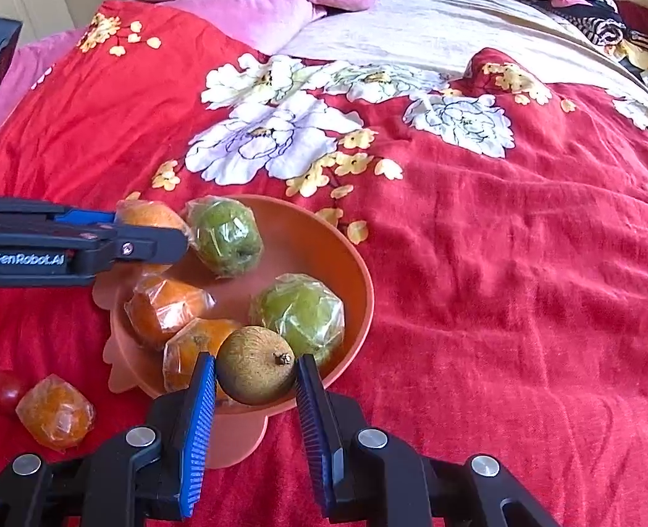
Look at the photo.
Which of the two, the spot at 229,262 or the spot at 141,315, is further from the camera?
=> The spot at 229,262.
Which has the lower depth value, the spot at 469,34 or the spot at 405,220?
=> The spot at 405,220.
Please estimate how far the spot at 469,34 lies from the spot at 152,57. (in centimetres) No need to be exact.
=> 61 cm.
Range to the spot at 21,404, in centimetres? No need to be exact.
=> 14 cm.
